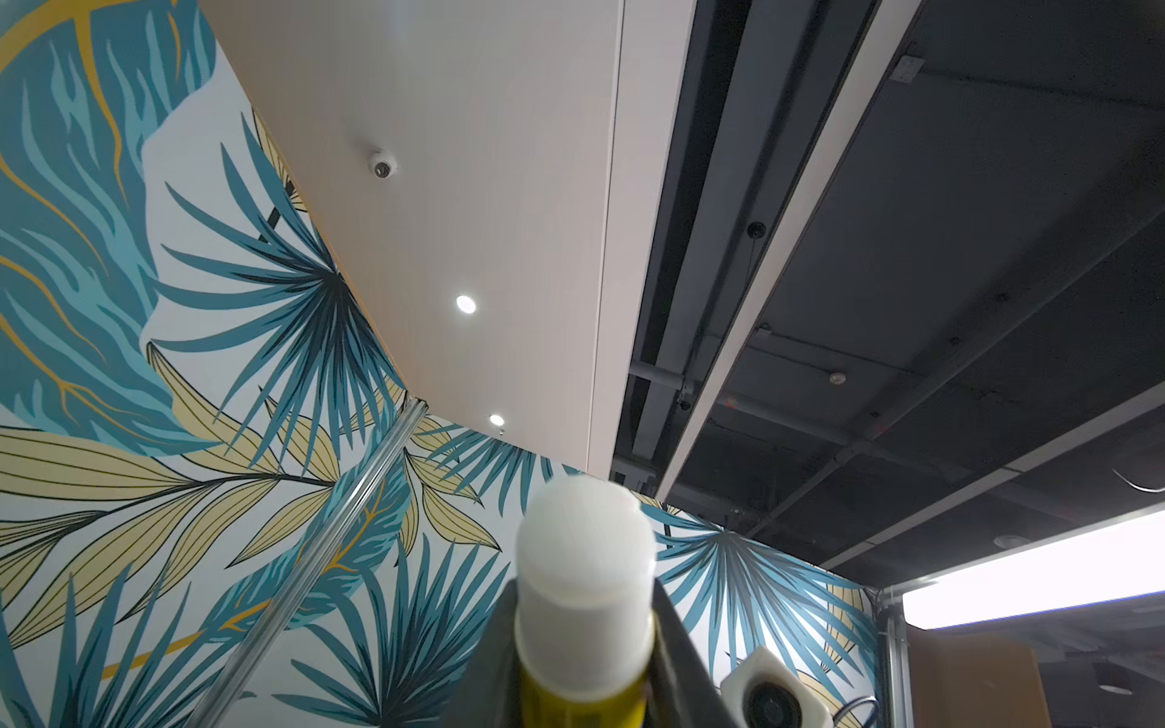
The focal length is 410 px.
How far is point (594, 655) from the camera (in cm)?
6.1
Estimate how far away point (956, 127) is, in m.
1.887
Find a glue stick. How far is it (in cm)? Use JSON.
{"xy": [576, 567], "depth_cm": 6.0}
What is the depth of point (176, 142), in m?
0.423
